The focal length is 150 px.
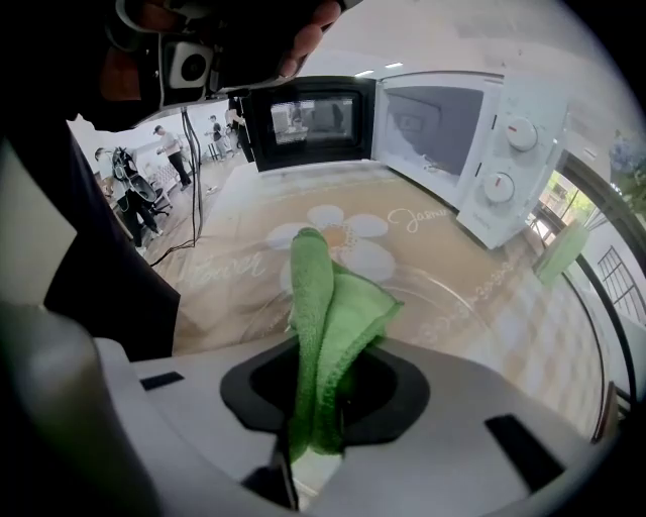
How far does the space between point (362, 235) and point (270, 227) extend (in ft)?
0.484

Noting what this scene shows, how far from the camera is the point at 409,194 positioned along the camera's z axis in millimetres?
300

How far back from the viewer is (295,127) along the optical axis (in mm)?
343

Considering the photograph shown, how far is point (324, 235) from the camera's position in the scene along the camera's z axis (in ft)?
0.711

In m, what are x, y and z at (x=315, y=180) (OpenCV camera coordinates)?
(-0.026, -0.192, 0.360)

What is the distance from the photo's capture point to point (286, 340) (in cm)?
7.8

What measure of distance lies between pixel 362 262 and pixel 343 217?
9.7cm

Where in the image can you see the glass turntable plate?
[488,315]

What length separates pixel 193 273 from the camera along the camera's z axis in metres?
0.182

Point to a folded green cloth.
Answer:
(326, 298)

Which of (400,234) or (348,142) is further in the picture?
(348,142)

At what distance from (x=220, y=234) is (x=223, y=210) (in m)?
0.097

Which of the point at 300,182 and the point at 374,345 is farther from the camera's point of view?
the point at 300,182

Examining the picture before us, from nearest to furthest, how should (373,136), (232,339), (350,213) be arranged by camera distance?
(232,339), (350,213), (373,136)

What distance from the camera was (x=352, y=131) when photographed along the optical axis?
368 millimetres

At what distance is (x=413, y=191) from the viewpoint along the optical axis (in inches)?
12.26

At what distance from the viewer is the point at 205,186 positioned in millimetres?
2611

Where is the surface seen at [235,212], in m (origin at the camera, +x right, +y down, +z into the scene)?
(-0.186, -0.090, 0.282)

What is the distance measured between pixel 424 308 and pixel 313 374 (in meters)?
0.126
